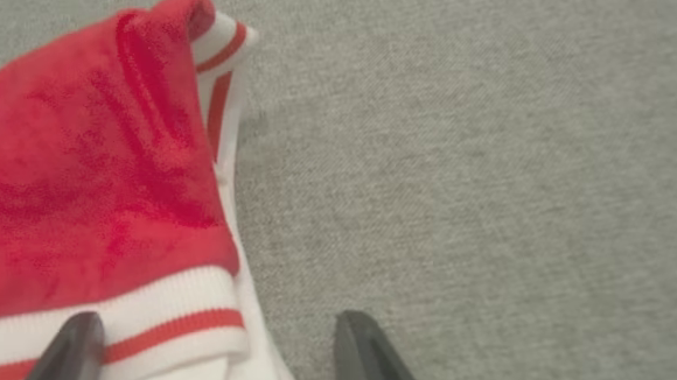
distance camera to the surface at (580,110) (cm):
15.2
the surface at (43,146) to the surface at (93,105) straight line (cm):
1.3
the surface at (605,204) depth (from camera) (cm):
13.1
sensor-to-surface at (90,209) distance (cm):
10.9
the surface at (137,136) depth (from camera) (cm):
10.9
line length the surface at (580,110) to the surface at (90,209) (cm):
11.4
